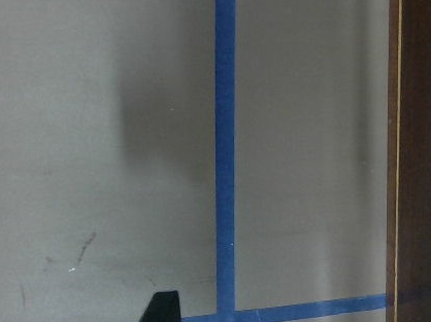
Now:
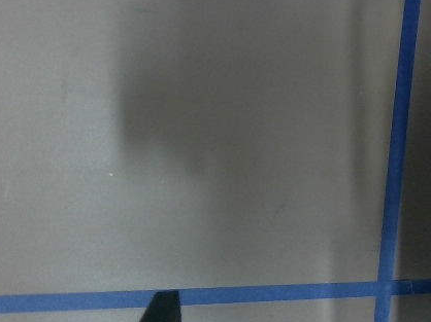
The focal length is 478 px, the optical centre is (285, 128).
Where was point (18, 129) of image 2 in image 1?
out of view
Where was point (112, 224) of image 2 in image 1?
out of view
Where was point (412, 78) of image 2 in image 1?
[235, 89]
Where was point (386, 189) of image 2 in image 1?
[216, 214]
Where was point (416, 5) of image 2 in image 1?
[230, 6]
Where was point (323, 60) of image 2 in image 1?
[121, 74]
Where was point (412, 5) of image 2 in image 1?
[226, 6]
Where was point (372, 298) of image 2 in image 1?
out of view
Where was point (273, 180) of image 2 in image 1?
[77, 213]
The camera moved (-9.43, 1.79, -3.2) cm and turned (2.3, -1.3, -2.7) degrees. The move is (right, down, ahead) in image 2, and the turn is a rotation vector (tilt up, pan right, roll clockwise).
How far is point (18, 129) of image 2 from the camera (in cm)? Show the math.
In image 1: out of view, so can't triangulate
Depth by eye ≈ 23.8 cm
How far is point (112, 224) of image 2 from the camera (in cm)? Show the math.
In image 1: out of view, so can't triangulate
Depth by eye ≈ 25.6 cm
